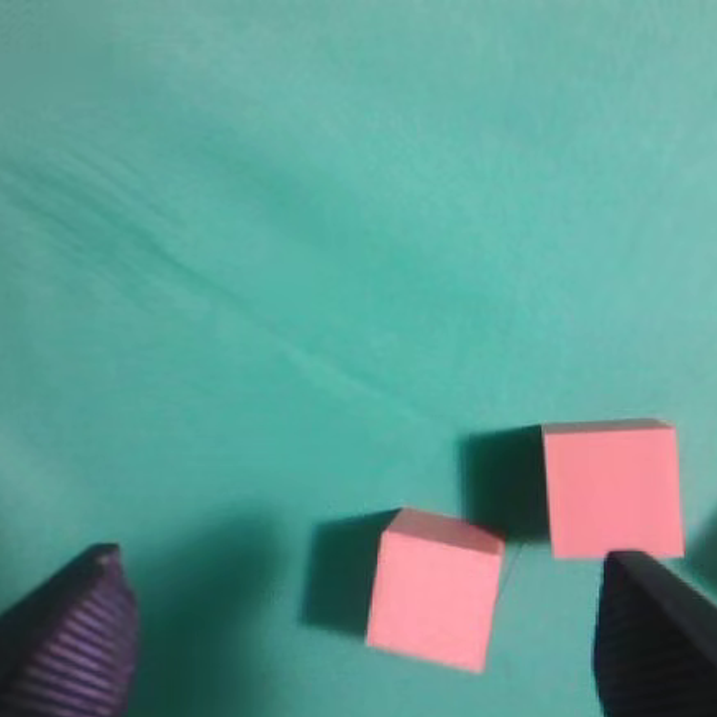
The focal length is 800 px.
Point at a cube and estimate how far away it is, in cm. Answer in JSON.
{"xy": [435, 591], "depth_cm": 19.7}
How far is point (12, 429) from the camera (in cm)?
26.1
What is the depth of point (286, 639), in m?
0.239
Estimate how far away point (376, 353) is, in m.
0.232
